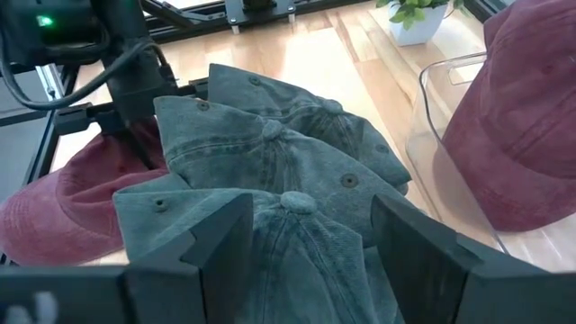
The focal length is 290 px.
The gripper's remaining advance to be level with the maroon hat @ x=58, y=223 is 17.8 cm.
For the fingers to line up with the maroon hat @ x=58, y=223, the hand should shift 26.4 cm to the left.
